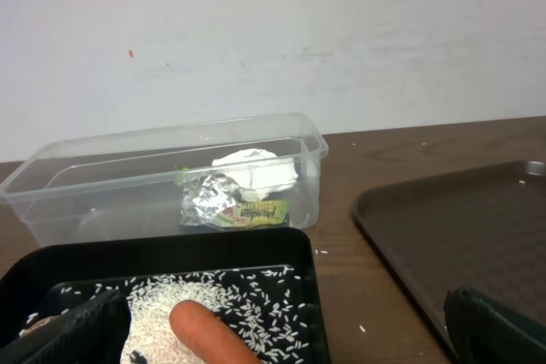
Question: How far is the carrot at pixel (201,331) displaced sideways from the gripper fingers, in cm? Format: JSON Use signs: + is right.
Answer: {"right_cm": -6}

Question: Based on the hand-eye camera, up or down to aim at the carrot at pixel (201,331)? Format: JSON
Answer: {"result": "down"}

Question: How far to go forward till I'm level with the carrot at pixel (201,331), in cm? Format: JSON
Answer: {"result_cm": 10}

